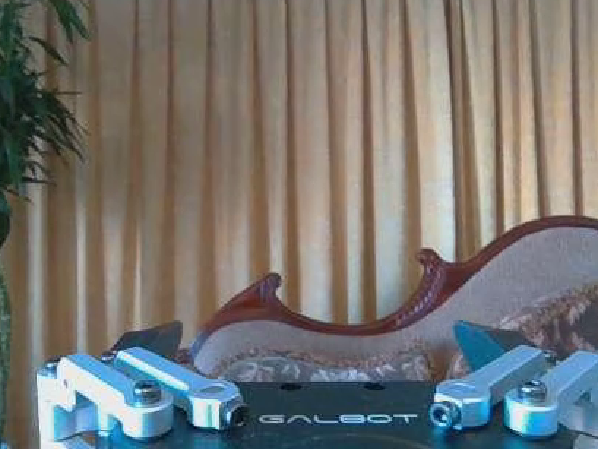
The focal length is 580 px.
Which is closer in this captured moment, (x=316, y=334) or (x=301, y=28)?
(x=316, y=334)

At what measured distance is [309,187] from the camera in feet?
8.526

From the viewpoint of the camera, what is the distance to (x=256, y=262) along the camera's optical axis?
2598mm

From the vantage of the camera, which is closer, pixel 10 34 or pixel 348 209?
pixel 10 34

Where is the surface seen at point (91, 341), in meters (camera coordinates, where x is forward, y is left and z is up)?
(2.538, 0.913, -0.513)

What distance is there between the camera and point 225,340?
198.3 centimetres

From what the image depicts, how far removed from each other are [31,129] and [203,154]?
0.813m

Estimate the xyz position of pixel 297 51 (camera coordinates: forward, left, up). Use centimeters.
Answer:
(259.4, 0.7, 78.9)

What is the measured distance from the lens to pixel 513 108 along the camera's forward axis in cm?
266.8

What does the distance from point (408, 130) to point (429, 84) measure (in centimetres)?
23.3

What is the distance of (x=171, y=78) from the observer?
101.40 inches

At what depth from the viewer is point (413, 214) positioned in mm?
2612

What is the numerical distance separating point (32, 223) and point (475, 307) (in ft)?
6.222

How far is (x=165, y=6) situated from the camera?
8.433 ft

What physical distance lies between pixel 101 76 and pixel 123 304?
1.034 m

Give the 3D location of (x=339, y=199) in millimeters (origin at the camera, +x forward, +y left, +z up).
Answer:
(2602, -184, 115)

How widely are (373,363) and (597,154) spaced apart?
160.7 cm

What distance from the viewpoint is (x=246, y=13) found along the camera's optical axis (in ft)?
8.483

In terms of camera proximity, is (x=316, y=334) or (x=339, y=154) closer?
(x=316, y=334)

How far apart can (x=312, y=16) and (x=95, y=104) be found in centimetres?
106.1

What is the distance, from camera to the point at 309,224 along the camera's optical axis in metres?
2.600
